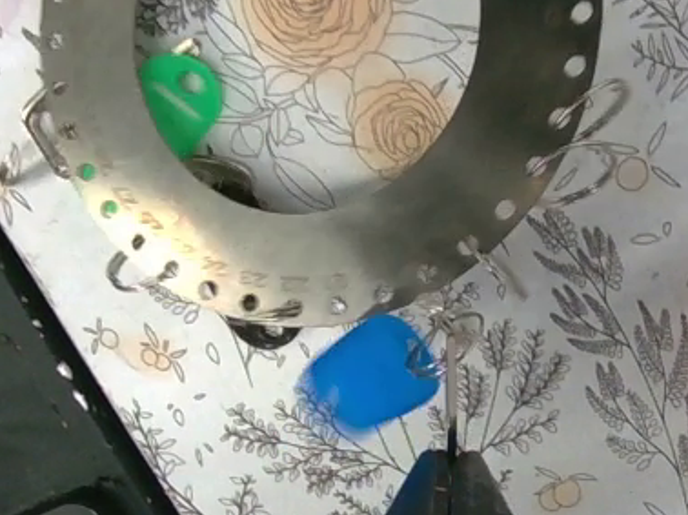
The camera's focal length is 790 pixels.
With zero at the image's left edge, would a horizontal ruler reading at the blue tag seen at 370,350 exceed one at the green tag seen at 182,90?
yes

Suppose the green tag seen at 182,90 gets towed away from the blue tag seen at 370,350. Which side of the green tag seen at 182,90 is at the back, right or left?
right

